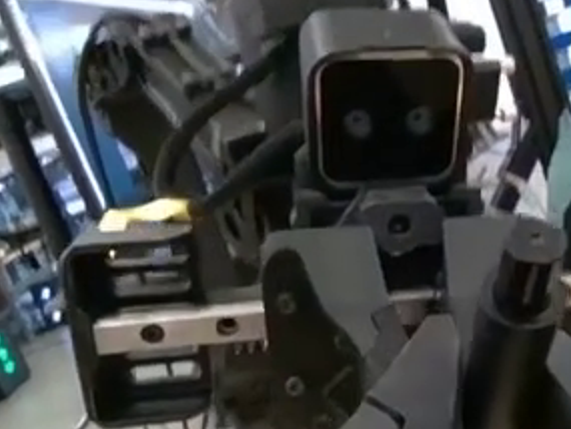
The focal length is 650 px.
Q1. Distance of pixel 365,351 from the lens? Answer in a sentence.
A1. From where the picture was taken, pixel 365,351 is about 0.148 m away.

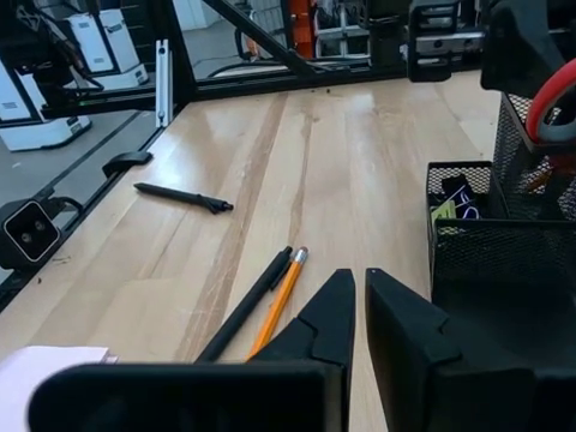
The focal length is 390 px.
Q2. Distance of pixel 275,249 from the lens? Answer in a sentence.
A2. From where the picture was taken, pixel 275,249 is about 0.325 m away.

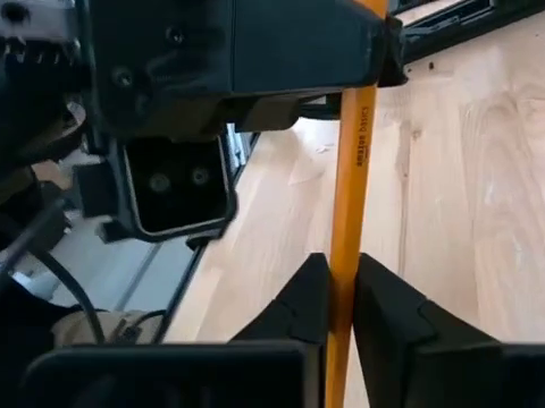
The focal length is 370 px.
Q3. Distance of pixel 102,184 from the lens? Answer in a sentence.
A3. From where the picture was taken, pixel 102,184 is about 0.143 m away.

